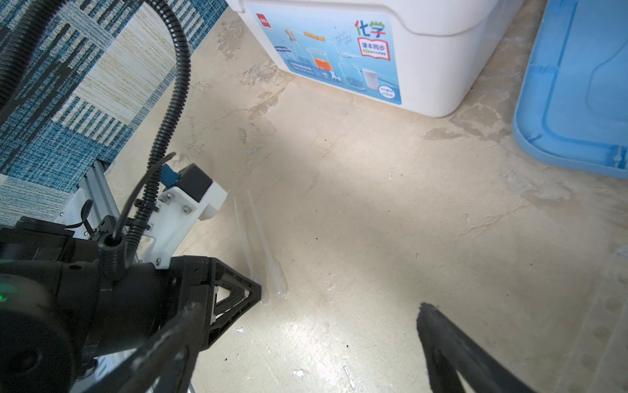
### With x increasing rightward, is the step dx from the blue lid at 570,123 to the image centre positive?
no

### To centre the blue lid at 570,123 in a zoomed-in view, which direction should the image itself be dragged, right or left?
left

